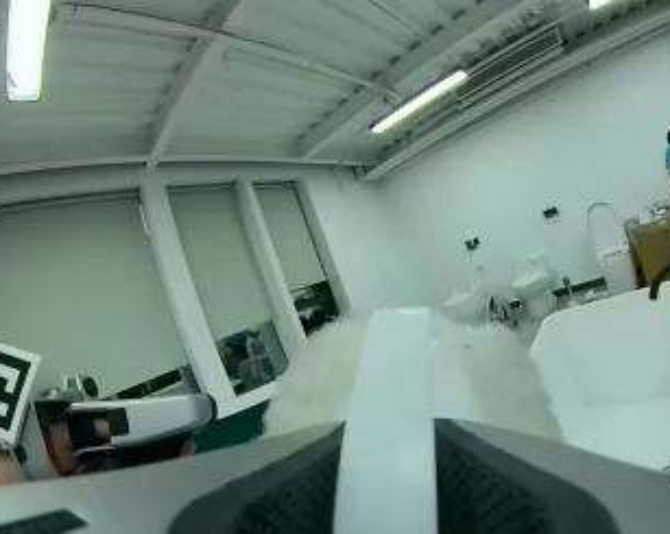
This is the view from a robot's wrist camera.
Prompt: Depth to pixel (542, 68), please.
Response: Roughly 270.7 cm.

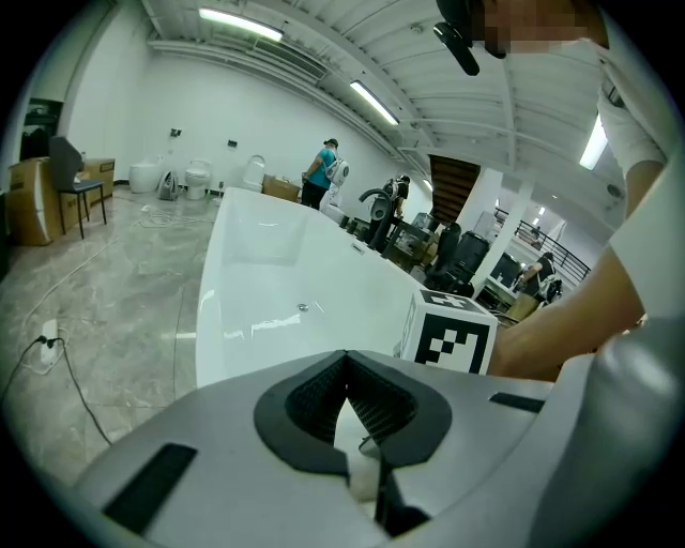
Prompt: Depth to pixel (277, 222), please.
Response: Roughly 113.8 cm.

